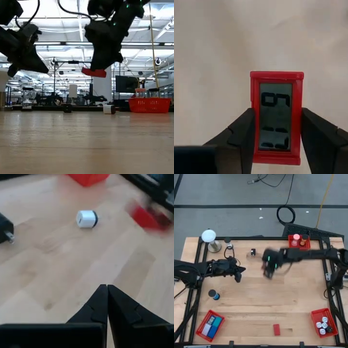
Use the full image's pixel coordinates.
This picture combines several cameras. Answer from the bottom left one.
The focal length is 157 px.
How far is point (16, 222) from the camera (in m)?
0.27
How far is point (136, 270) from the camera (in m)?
0.31
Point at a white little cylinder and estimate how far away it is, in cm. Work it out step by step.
Location: (88, 218)
Edge pixels: (76, 219), (97, 219)
Apparent size = 97 − 76 = 21 px
Real size ≈ 4.3 cm
Distance from the camera = focal length × real size / apparent size = 157 × 4.3 / 21 = 32.1 cm
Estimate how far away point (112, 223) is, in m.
0.37
